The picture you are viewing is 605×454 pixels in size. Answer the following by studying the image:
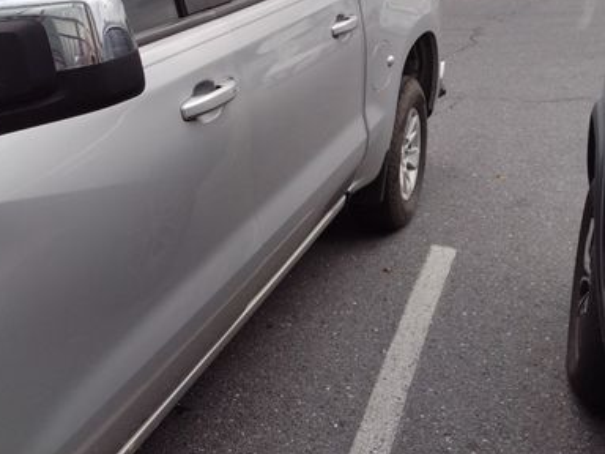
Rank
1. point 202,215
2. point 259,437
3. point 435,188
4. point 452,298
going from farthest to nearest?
point 435,188 → point 452,298 → point 259,437 → point 202,215

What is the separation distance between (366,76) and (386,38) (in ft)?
0.98

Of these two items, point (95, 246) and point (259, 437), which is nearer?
point (95, 246)

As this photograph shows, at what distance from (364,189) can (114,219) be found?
227cm

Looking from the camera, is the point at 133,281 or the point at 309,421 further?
the point at 309,421

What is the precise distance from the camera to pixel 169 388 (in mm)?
1999

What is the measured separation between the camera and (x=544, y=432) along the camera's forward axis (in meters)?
2.59

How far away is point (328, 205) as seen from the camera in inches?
120

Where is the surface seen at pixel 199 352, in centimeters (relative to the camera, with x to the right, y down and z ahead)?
(-28, 34, 214)

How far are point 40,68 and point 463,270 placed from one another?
2.92 m

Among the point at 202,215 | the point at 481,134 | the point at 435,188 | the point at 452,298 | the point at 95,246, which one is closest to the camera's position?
the point at 95,246

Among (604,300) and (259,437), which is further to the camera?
(259,437)

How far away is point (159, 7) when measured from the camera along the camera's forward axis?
198cm

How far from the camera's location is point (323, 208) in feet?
9.79

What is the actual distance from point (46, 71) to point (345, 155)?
82.8 inches

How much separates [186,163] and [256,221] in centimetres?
50

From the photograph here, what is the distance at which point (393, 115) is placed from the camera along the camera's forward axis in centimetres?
363

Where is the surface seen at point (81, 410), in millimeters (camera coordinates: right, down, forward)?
(-452, 376, 1584)

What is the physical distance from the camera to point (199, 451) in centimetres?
252

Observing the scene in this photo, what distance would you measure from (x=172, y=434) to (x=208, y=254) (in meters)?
0.83

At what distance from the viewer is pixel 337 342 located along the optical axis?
3.13 m

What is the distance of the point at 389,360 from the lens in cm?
301

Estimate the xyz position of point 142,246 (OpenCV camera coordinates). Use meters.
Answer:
(-0.36, 0.04, 1.75)
